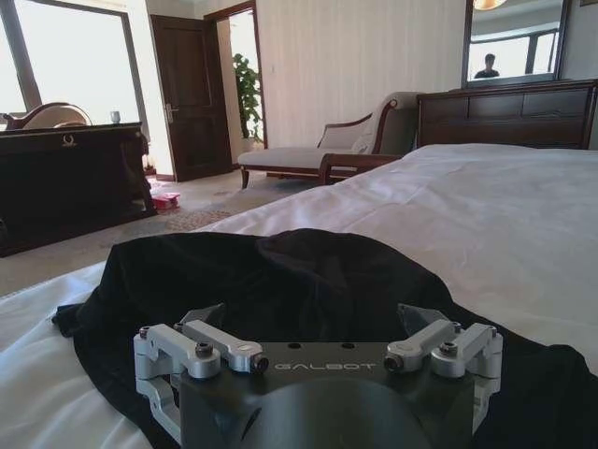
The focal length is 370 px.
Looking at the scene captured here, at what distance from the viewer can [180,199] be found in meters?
3.79

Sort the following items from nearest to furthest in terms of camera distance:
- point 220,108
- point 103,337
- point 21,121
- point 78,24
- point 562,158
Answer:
point 103,337, point 562,158, point 21,121, point 78,24, point 220,108

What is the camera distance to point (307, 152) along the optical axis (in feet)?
12.23

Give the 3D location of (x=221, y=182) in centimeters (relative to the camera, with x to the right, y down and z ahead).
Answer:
(-90.1, -54.2, 455.0)

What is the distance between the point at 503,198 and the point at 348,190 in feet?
1.12

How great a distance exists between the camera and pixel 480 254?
0.47 m

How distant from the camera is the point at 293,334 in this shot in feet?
1.01

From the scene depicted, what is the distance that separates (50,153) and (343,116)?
2732mm

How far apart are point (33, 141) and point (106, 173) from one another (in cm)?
60.8

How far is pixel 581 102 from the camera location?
7.726ft

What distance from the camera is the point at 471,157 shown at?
115.6 centimetres

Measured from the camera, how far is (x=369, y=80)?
3.67m

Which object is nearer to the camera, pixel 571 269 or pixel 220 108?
pixel 571 269

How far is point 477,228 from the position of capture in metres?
0.56

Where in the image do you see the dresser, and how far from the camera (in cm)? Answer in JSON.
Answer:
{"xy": [505, 118], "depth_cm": 263.3}

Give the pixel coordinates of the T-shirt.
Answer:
[281,280]

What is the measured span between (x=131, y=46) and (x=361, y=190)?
4705mm

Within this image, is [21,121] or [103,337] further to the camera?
[21,121]

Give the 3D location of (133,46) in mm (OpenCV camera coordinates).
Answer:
(-1993, -2226, 4490)
